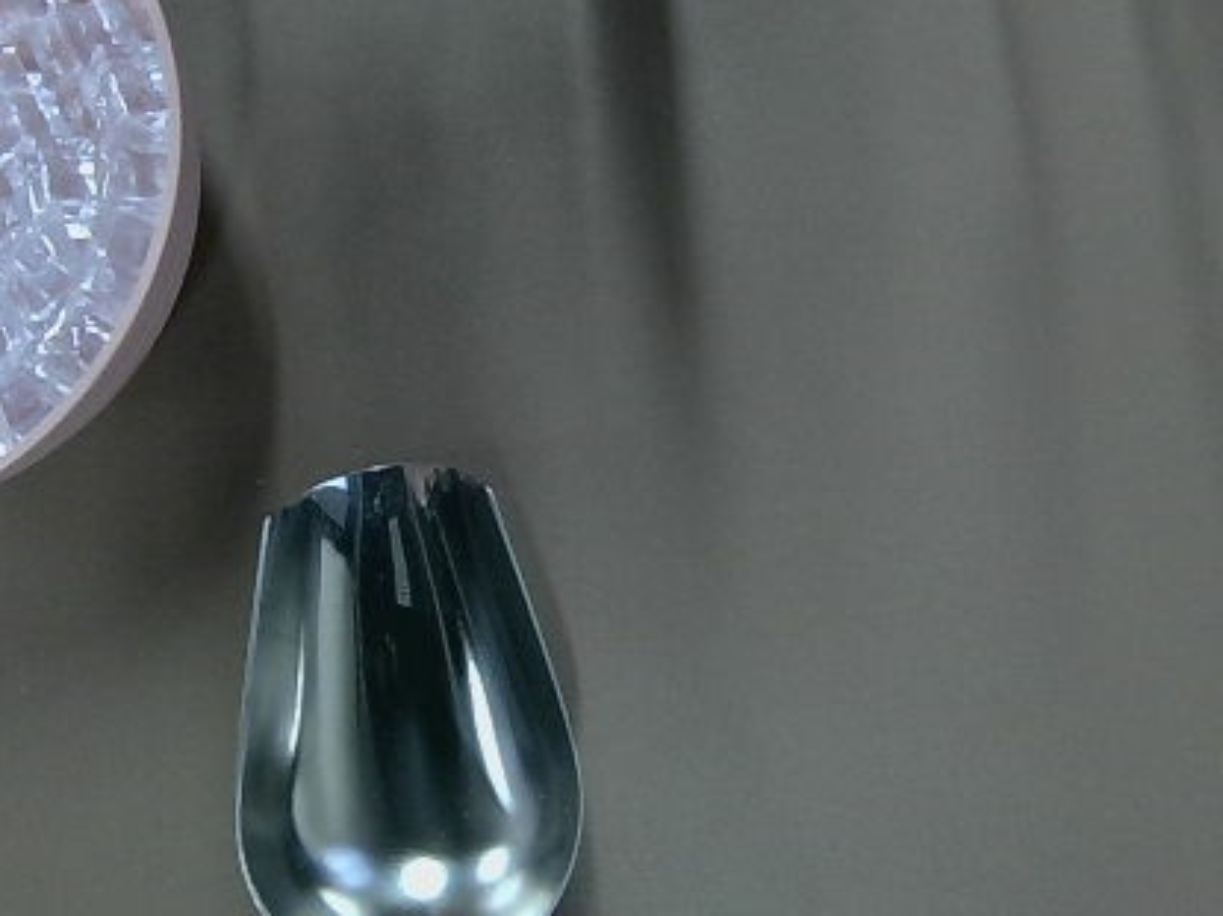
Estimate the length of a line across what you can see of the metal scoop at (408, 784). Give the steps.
Real span ~ 9.6 cm
Opposite edges: (240, 784), (579, 784)
Apparent span = 579 - 240 = 339 px
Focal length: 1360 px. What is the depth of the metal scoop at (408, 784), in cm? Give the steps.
Depth = focal length * real span / apparent span = 1360 * 9.6 / 339 = 38.5 cm
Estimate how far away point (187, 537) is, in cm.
42.9
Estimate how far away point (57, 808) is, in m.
0.425
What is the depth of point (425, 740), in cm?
39.2
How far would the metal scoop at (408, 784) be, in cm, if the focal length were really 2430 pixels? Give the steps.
Depth = focal length * real span / apparent span = 2430 * 9.6 / 339 = 68.8 cm
